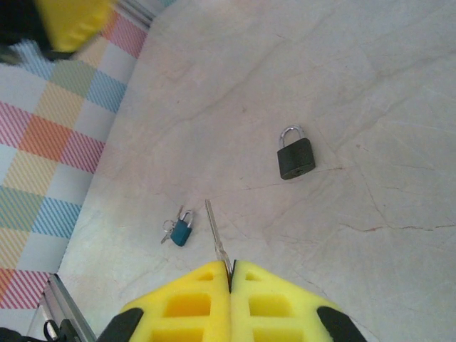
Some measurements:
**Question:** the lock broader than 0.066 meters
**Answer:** No

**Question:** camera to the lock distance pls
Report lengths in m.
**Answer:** 0.244 meters

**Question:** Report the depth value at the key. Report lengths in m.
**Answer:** 0.304 meters

